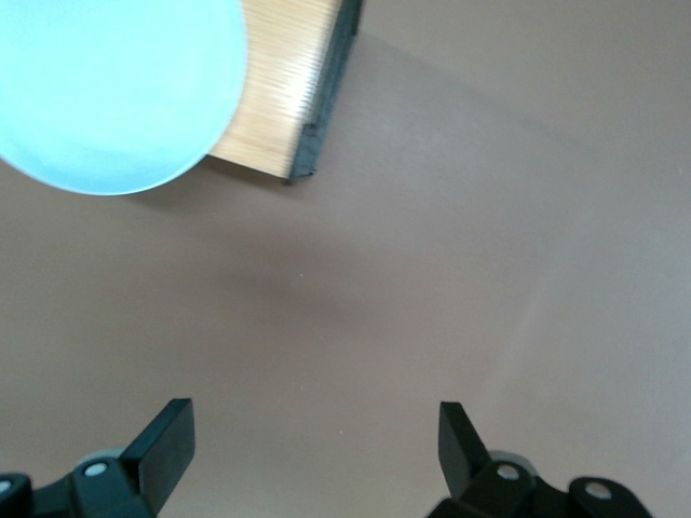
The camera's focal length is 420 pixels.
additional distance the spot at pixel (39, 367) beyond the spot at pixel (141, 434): 358 mm.
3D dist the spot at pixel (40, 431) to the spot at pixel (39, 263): 211 mm.
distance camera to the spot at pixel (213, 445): 515 mm.
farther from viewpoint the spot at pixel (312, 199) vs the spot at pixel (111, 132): The spot at pixel (312, 199).
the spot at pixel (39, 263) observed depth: 455 mm.
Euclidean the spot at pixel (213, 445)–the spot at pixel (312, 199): 328 mm.
